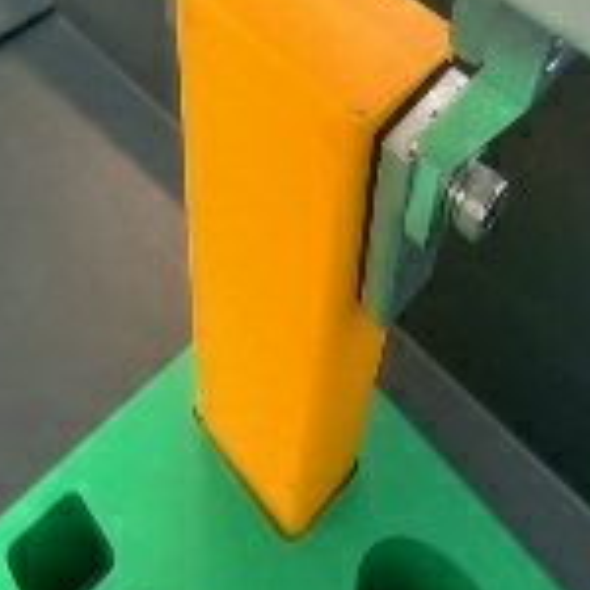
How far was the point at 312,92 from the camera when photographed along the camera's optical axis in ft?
0.35

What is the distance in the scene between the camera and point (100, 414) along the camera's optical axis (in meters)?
0.27

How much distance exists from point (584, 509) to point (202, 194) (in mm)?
203

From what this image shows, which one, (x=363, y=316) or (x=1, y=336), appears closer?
(x=363, y=316)

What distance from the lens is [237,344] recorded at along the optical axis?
0.16 meters

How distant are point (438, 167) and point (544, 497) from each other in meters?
0.20

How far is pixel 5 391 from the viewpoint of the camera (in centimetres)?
27.3

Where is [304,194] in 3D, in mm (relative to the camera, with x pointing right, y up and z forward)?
(2, 14, 119)

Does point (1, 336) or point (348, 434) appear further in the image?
point (1, 336)

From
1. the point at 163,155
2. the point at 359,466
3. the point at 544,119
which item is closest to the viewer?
the point at 359,466

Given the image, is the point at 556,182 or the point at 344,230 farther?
the point at 556,182

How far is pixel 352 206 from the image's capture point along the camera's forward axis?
0.379ft

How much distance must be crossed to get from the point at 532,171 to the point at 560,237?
0.074 feet

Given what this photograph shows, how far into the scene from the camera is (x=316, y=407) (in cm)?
15.2

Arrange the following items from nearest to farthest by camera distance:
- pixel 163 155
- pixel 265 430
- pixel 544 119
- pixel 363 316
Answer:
pixel 363 316
pixel 265 430
pixel 544 119
pixel 163 155

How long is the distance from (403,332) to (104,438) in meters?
0.15

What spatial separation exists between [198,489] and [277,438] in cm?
4.8

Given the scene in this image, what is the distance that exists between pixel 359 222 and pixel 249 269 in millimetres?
35

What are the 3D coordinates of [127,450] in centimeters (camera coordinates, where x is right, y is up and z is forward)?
(-5.8, -4.0, 20.8)

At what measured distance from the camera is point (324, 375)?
5.73 inches

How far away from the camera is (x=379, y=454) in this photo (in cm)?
21.3

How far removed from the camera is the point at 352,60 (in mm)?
112

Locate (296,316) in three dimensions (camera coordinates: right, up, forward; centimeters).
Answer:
(0.0, -0.4, 13.8)
